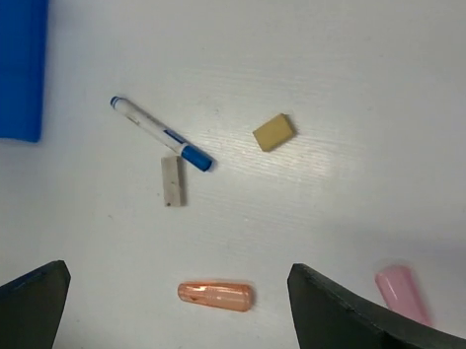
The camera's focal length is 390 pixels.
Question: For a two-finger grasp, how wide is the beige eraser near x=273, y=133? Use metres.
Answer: 0.035 m

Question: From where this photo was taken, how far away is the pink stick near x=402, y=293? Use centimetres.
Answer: 32.1 cm

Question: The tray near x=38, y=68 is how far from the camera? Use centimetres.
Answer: 49.8 cm

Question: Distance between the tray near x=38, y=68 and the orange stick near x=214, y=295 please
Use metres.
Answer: 0.365 m

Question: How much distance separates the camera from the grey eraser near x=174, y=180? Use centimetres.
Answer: 41.6 cm

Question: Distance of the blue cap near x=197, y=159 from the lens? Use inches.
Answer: 15.6 in

